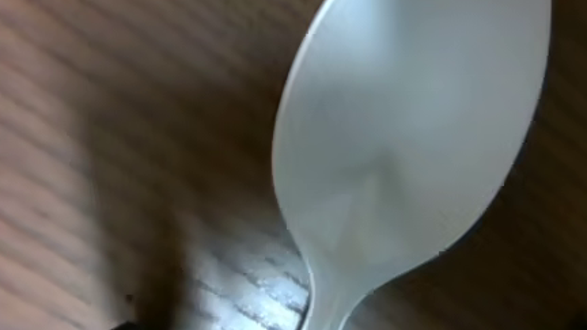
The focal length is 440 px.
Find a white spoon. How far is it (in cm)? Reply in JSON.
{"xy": [413, 124], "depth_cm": 7.3}
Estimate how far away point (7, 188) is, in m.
0.09
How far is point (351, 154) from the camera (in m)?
0.08
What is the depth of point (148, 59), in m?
0.08
